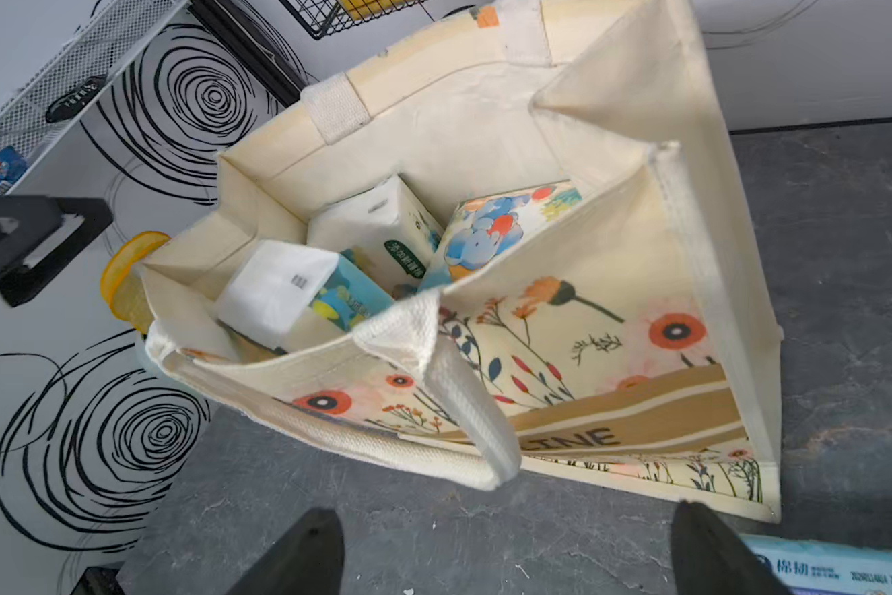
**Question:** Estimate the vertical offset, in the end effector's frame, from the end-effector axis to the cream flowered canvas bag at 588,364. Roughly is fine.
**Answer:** 2 inches down

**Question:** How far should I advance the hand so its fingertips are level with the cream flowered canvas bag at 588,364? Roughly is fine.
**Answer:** about 4 inches

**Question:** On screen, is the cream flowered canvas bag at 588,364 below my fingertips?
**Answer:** no

